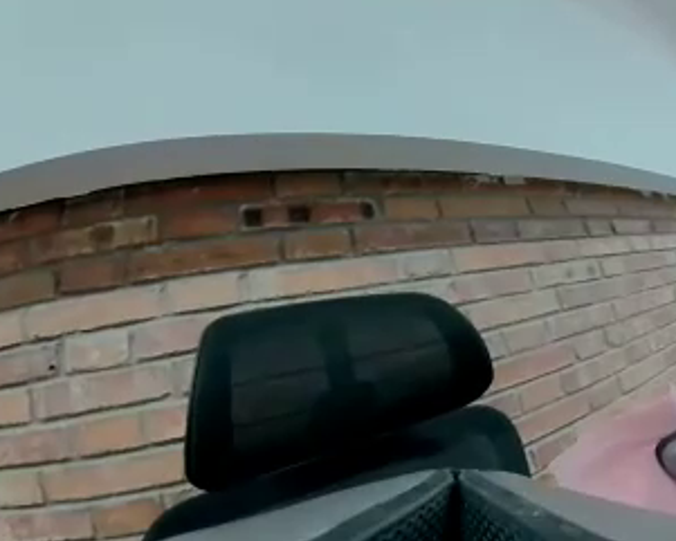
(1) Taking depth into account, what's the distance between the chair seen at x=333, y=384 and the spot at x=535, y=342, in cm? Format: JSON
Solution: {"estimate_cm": 47.5}
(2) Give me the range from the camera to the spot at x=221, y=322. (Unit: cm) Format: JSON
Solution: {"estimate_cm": 37.1}
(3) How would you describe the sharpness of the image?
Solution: The image is somewhat soft and lacks fine detail.
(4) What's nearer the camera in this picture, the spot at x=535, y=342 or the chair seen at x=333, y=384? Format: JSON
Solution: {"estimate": "chair seen at x=333, y=384"}
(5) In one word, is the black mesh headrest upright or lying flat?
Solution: Upright
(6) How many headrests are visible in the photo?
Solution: One headrest
